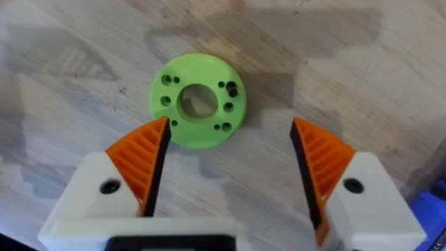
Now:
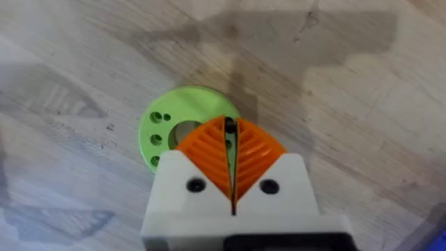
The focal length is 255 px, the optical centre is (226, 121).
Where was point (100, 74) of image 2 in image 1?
[116, 39]
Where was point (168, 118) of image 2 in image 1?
[177, 81]
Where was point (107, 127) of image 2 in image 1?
[120, 90]
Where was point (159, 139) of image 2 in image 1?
[168, 101]
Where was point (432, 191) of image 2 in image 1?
[412, 157]
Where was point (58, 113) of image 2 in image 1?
[75, 75]
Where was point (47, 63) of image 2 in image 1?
[67, 28]
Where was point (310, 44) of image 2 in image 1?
[307, 17]
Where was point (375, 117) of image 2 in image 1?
[363, 87]
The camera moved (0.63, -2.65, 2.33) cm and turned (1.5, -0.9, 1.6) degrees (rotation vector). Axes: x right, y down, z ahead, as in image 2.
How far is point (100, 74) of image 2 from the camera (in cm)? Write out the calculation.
In image 1: (116, 39)
Lens distortion: small
With the camera's turn undone = (116, 39) rotated by (-1.5, 0.9, -1.6) degrees = (119, 50)
Shift in y = 50 - 74 = -24 px
Pixels from centre = 50 - 121 = -71 px
Depth = (focal length × move down - pixels from centre × move ahead) / shift = (255 × (-2.65) - (-71) × 2.33) / (-24) = (-675.75 - (-165.43)) / (-24) = -510.32 / (-24) = 21.3 cm
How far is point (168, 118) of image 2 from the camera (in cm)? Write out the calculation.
In image 1: (177, 81)
Lens distortion: small
With the camera's turn undone = (177, 81) rotated by (-1.5, 0.9, -1.6) degrees = (180, 89)
Shift in y = 89 - 118 = -29 px
Pixels from centre = 89 - 121 = -32 px
Depth = (focal length × move down - pixels from centre × move ahead) / shift = (255 × (-2.65) - (-32) × 2.33) / (-29) = (-675.75 - (-74.56)) / (-29) = -601.19 / (-29) = 20.7 cm
